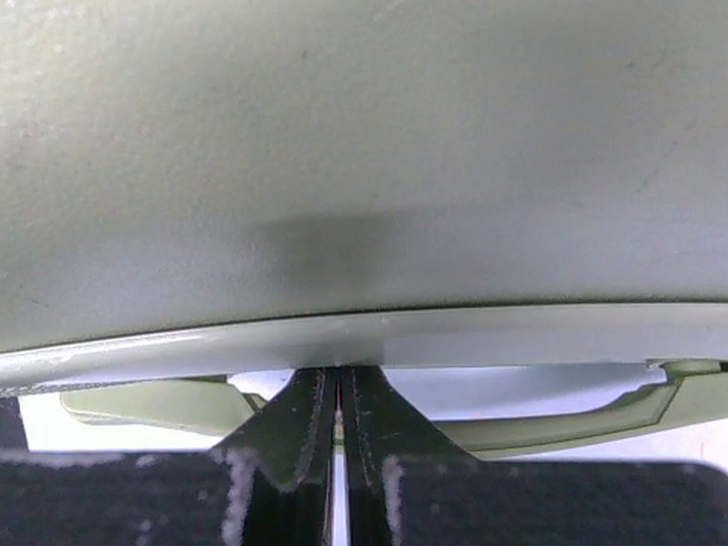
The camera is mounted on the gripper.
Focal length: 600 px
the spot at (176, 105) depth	3in
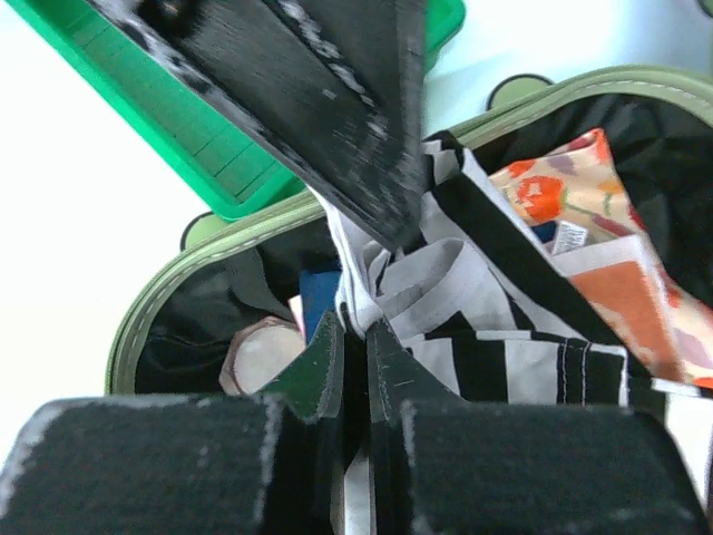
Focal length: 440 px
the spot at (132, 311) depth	9in
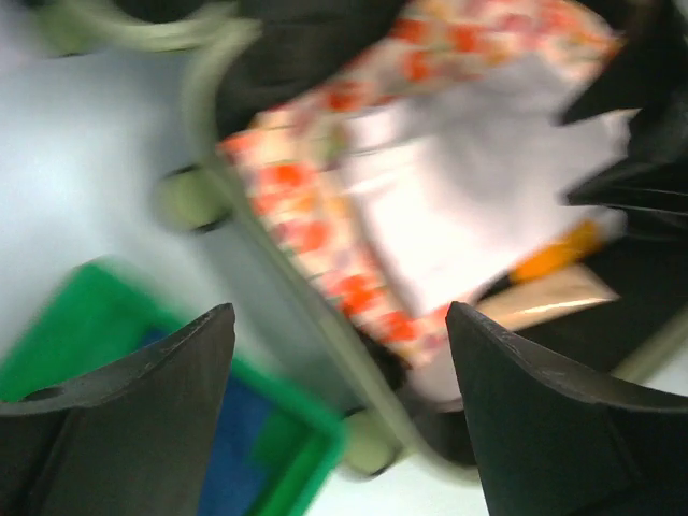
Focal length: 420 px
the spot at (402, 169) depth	14in
